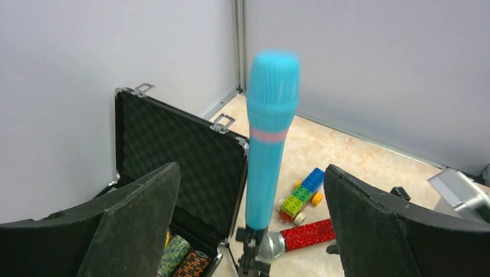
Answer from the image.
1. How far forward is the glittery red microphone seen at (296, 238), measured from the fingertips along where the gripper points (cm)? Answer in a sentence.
Along where the gripper points, the separation between its tips and the glittery red microphone seen at (296, 238) is 7.4 centimeters.
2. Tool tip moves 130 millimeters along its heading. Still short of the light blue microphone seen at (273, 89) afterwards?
No
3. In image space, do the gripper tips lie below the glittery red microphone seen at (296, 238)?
No.
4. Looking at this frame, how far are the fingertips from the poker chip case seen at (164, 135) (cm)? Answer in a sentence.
From the end effector fingertips to the poker chip case seen at (164, 135) it is 35.2 centimeters.
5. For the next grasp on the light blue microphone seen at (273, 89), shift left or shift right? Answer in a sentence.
With the gripper as reference, the light blue microphone seen at (273, 89) sits to the right.
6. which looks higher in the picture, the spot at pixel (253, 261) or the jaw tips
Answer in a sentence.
In the picture, the jaw tips appear higher than the spot at pixel (253, 261).
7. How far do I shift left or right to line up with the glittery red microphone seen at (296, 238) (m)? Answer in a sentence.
The horizontal offset in the image from the tool tip to the glittery red microphone seen at (296, 238) is 0.087 meters right.
